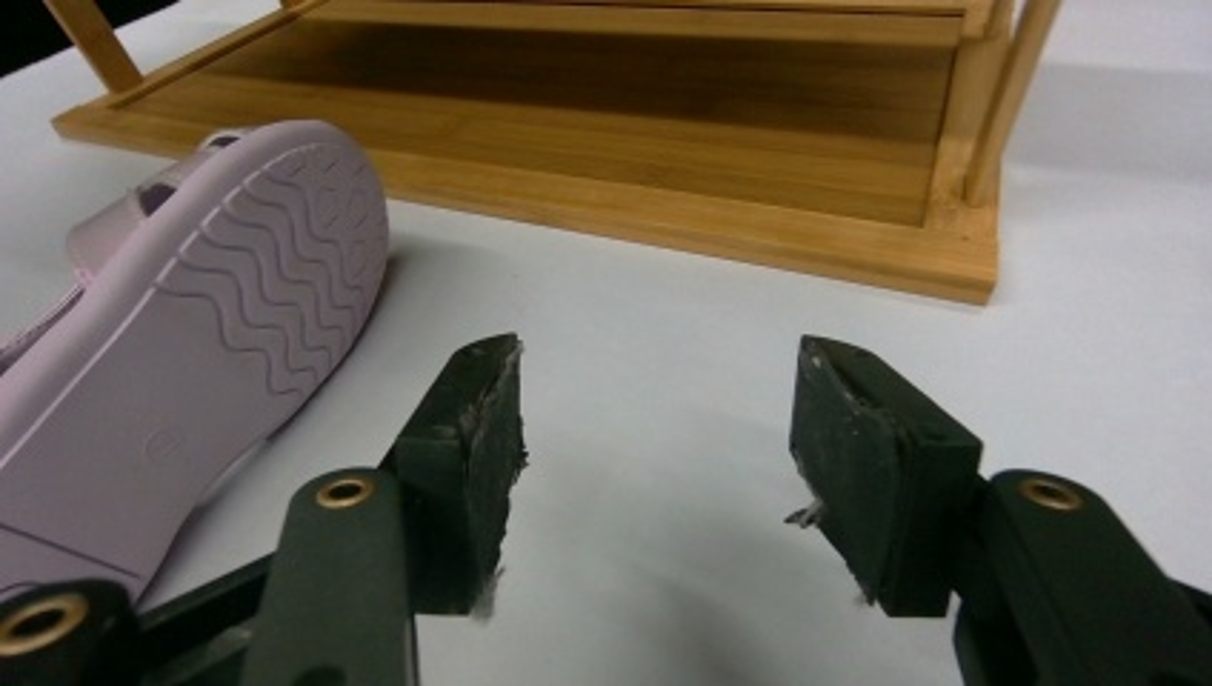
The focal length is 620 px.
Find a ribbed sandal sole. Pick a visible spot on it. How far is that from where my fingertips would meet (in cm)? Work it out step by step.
Where the fingertips would meet: pixel (654, 378), depth ~ 11.2 cm
Ribbed sandal sole: pixel (204, 335), depth ~ 13.9 cm
Forward = object depth - fingertip depth = 13.9 - 11.2 = 2.7 cm
Right of the fingertips ~ -9.9 cm
Down from the fingertips ~ -0.8 cm
Straight-line distance = sqrt(forward**2 + right**2 + down**2) = sqrt(2.7**2 + (-9.9)**2 + (-0.8)**2) = 10.3 cm
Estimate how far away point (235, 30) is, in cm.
42.1
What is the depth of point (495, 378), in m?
0.09
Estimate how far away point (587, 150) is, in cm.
25.7
